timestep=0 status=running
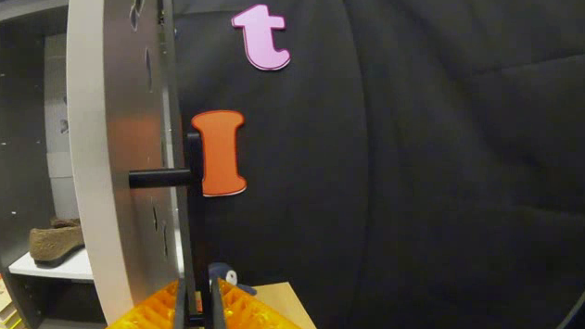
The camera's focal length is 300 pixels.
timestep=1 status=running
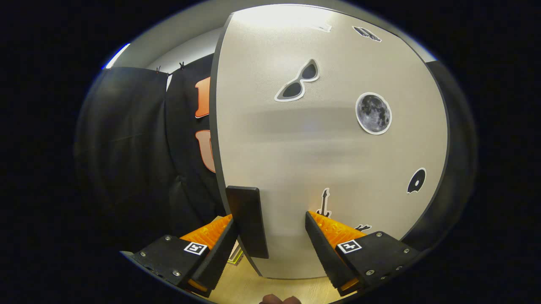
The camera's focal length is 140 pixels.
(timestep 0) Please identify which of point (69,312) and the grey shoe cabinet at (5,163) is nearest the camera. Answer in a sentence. That would be the grey shoe cabinet at (5,163).
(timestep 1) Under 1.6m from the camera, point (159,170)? yes
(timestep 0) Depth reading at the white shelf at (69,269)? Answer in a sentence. The camera is 0.370m from the white shelf at (69,269).
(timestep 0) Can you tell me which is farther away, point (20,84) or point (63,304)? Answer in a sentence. I think point (63,304).
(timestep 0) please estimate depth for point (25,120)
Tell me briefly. About 0.413m from the camera.
